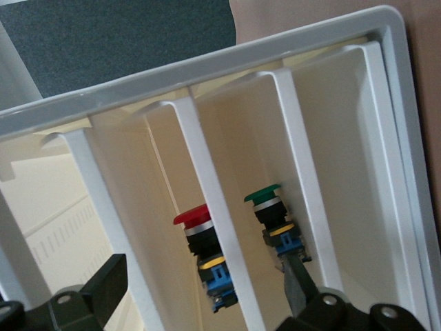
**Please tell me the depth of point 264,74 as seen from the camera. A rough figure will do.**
17cm

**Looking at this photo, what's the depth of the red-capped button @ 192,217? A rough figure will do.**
20cm

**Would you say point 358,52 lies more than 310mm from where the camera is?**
No

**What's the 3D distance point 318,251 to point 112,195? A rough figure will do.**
15cm

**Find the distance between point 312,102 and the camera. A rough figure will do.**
28cm

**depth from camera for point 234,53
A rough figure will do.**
16cm

